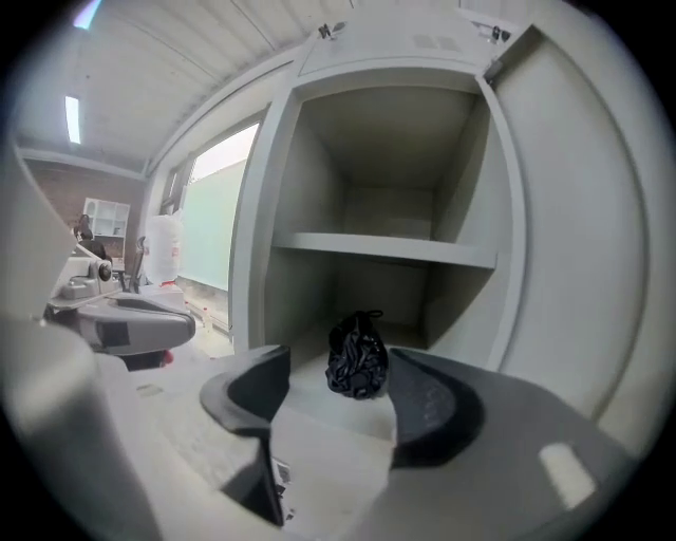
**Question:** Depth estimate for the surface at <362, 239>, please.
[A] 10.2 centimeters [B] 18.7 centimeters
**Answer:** B

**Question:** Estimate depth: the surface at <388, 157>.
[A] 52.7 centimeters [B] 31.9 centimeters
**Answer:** B

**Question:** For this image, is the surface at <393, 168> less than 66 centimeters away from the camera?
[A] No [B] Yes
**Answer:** B

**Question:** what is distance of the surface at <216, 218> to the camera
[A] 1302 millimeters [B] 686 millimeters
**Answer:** A

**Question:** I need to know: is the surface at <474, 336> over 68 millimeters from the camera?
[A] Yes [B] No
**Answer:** A

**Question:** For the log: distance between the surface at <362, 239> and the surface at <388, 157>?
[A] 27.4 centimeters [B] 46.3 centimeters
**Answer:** A

